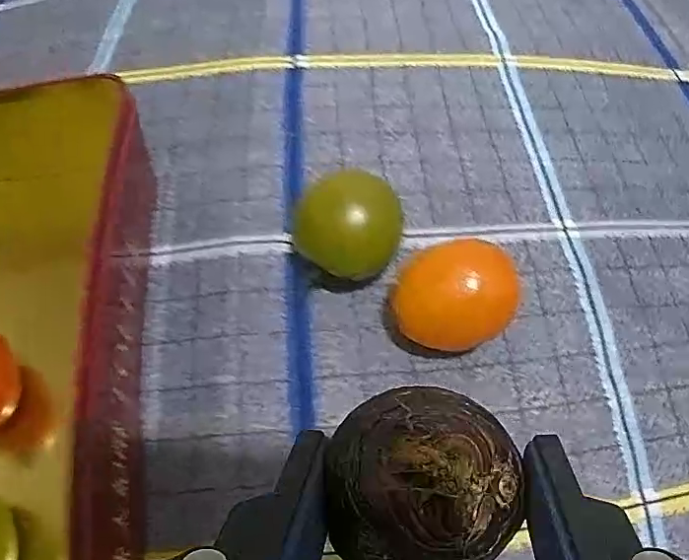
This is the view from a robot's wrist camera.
> Would you say the spot at (140, 19) lies more than 0.14 m from where the camera is?
yes
> Would you say the spot at (400, 255) lies more than 0.1 m from where the camera is?
yes
> Would you say the spot at (391, 222) lies more than 0.3 m from where the camera is?
no
> Would you say the spot at (363, 20) lies more than 0.17 m from where the camera is?
yes
> Would you say the spot at (652, 361) lies more than 0.4 m from where the camera is?
no
